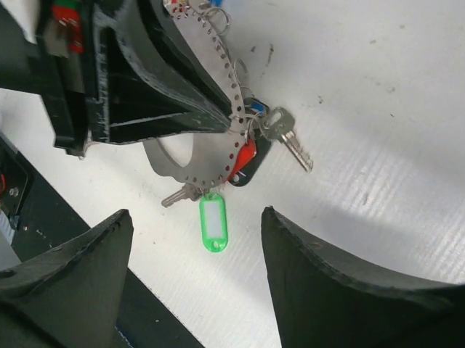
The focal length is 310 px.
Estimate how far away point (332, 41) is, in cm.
21.6
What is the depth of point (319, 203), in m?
0.215
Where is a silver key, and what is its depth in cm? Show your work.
Pixel: (280, 130)
Endpoints: (268, 116), (310, 158)
Apparent span = √((310 − 268)² + (158 − 116)²) = 59 px
Actual span ≈ 4.5 cm
Depth = focal length × actual span / apparent span = 310 × 4.5 / 59 = 23.6 cm
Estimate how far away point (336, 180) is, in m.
0.209
